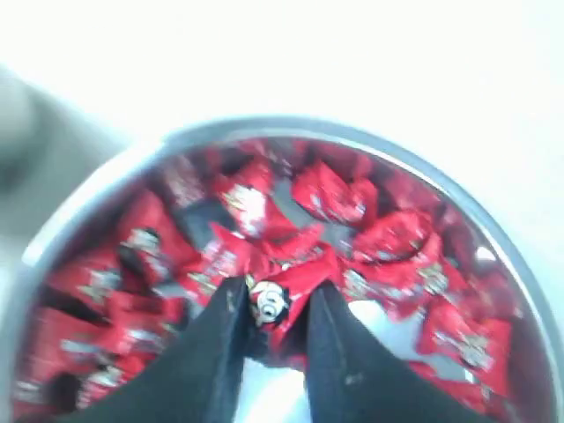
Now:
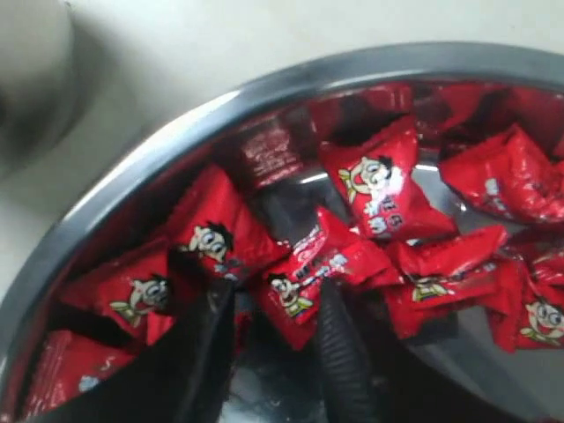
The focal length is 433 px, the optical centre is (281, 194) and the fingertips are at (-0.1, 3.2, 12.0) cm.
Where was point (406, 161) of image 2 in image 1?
[264, 188]
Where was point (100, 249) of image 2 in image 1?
[72, 249]
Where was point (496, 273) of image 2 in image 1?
[323, 254]
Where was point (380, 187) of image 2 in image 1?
[250, 205]
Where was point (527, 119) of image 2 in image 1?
[329, 159]
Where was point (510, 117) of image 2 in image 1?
[320, 158]
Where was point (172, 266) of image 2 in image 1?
[119, 261]
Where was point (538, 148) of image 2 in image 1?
[337, 176]
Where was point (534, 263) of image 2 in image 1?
[346, 247]
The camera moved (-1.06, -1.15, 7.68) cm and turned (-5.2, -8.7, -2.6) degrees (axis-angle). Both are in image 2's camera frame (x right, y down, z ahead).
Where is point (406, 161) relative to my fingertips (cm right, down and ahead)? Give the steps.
In image 1: (264, 188)
Lens distortion: small
Corrected for the turn = (264, 188) rotated by (5.2, 8.7, 2.6) degrees = (331, 149)
Parallax in x = 331 − 406 = -75 px
Pixels from centre = 331 − 281 = 50 px
Depth = (focal length × move right − pixels from centre × move ahead) ÷ parallax = (433 × (-1.06) − 50 × 7.68) ÷ (-75) = (-458.98 − 384) ÷ (-75) = -842.98 ÷ (-75) = 11.2 cm
Right of the camera = (x − centre x) × depth ÷ focal length = (406 − 281) × 11.2 ÷ 433 = 3.2 cm
Down from the camera = (y − centre y) × depth ÷ focal length = (161 − 194) × 11.2 ÷ 433 = -0.9 cm
Offset = (right, down, depth) − fingertips = (3.2, -0.9, 11.2) − (-0.1, 3.2, 12.0) = (3.3, -4.1, -0.8) cm
Between the fingers? no
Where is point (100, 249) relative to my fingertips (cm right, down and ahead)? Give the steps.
In image 1: (72, 249)
Lens distortion: small
Corrected for the turn = (72, 249) rotated by (5.2, 8.7, 2.6) degrees = (148, 200)
Parallax in y = 200 − 249 = -49 px
Pixels from centre = 200 − 194 = 6 px
Depth = (focal length × move down − pixels from centre × move ahead) ÷ parallax = (433 × (-1.15) − 6 × 7.68) ÷ (-49) = (-497.95 − 46.08) ÷ (-49) = -544.03 ÷ (-49) = 11.1 cm
Right of the camera = (x − centre x) × depth ÷ focal length = (100 − 281) × 11.1 ÷ 433 = -4.6 cm
Down from the camera = (y − centre y) × depth ÷ focal length = (249 − 194) × 11.1 ÷ 433 = 1.4 cm
Offset = (right, down, depth) − fingertips = (-4.6, 1.4, 11.1) − (-0.1, 3.2, 12.0) = (-4.5, -1.8, -0.9) cm
Between the fingers? no
